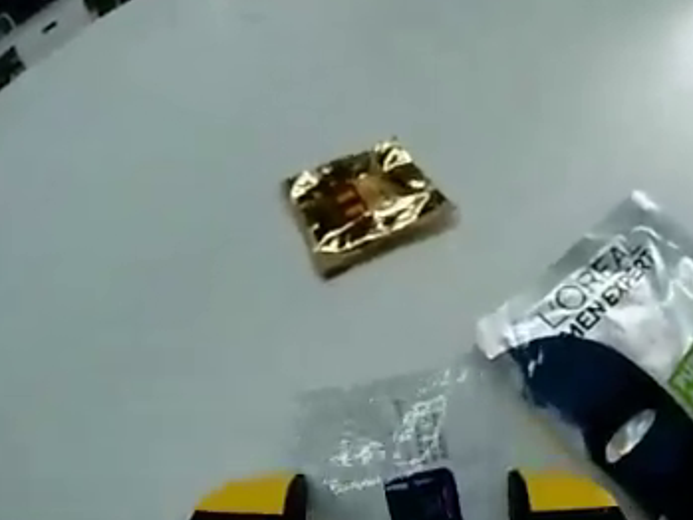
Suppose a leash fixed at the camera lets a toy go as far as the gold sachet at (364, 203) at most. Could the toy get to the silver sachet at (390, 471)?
yes
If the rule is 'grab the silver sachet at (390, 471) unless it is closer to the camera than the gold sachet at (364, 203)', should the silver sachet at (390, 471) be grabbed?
no
